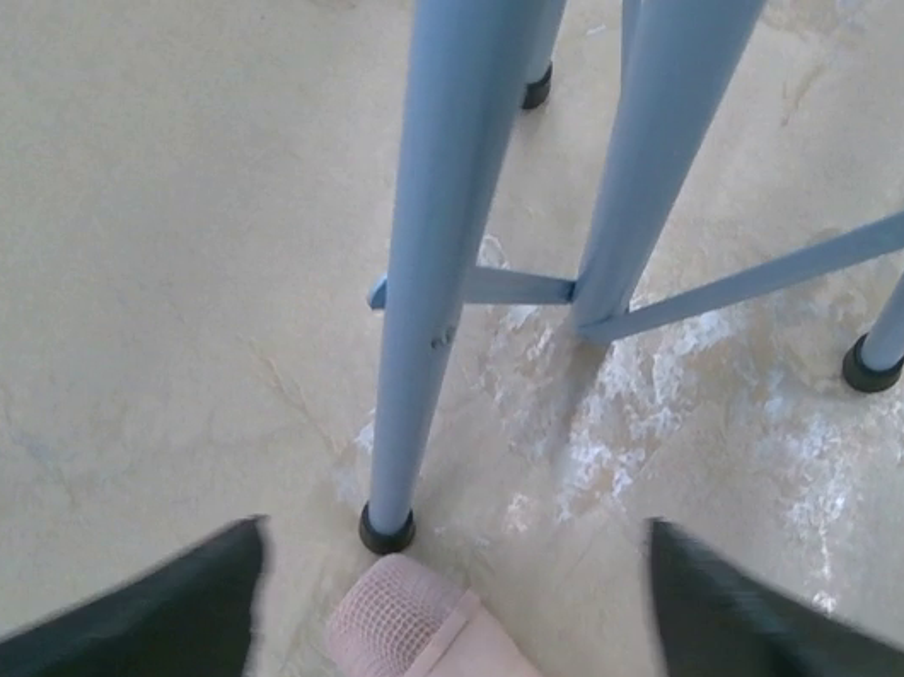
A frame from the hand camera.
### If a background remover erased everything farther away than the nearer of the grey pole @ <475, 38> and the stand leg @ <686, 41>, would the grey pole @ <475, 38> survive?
yes

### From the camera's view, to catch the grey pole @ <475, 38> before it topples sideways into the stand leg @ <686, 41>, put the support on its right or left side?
right

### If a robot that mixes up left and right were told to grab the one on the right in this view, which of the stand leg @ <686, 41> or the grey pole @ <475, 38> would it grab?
the grey pole

